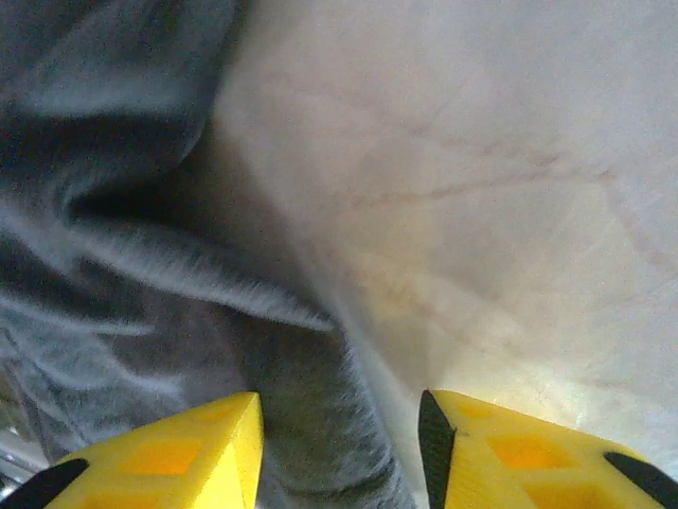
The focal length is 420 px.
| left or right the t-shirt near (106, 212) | left |
